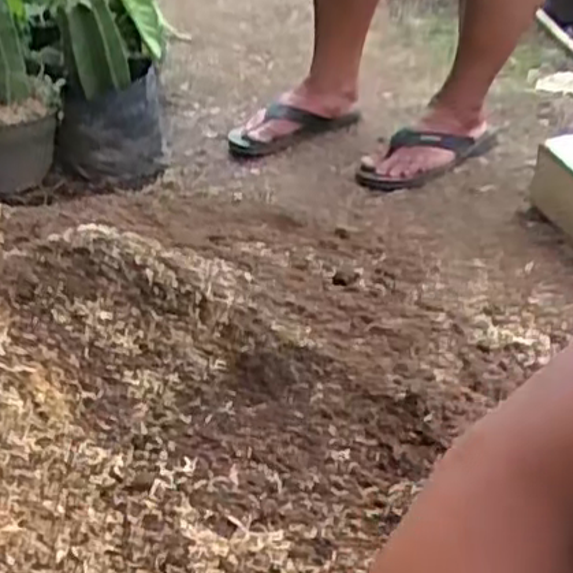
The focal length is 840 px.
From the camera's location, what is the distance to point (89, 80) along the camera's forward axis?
1.441 meters

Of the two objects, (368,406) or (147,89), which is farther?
(147,89)

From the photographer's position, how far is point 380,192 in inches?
54.65

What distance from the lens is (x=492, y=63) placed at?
1.680 m

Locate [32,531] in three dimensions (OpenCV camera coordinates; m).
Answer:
(-0.183, 0.176, 0.591)

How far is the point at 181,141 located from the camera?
156.9 cm

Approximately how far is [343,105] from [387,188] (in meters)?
0.378

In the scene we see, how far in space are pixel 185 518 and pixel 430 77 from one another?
148.1cm

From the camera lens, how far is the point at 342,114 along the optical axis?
1725 mm

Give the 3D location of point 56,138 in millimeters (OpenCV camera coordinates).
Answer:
(-364, -231, 1373)

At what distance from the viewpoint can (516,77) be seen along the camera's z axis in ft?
6.080

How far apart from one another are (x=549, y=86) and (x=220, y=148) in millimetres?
754

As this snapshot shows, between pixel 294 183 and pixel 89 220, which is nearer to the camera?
pixel 89 220

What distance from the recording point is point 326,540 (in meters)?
0.656

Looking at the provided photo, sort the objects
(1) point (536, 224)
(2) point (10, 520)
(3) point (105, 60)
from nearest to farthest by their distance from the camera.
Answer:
(2) point (10, 520), (1) point (536, 224), (3) point (105, 60)

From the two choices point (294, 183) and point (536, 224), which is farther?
point (294, 183)

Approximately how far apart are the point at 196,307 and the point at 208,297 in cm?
1.5

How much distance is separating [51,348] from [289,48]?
1.646 meters

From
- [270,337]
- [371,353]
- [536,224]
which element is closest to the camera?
[270,337]

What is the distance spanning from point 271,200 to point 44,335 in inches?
29.95

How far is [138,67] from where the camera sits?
148.1 centimetres

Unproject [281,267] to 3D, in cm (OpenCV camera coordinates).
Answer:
(-0.6, -1.9, 90.7)

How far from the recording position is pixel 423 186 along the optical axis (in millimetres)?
1413
